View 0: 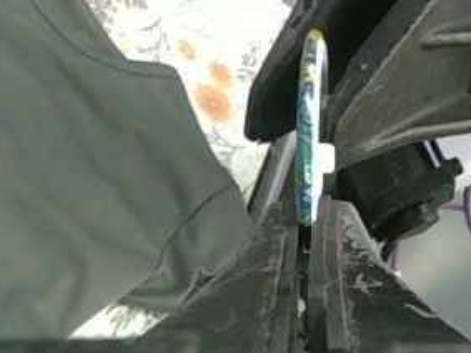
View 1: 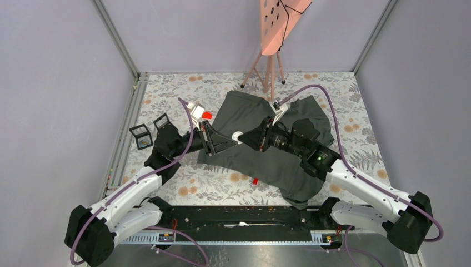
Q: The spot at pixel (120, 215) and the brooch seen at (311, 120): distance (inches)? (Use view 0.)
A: 14.4
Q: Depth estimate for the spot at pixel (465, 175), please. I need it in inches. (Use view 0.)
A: 19.8
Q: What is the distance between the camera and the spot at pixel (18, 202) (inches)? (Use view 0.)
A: 17.4
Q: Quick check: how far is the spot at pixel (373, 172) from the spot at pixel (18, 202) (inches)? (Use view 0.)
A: 9.4
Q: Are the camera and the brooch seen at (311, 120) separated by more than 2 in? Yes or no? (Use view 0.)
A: Yes.
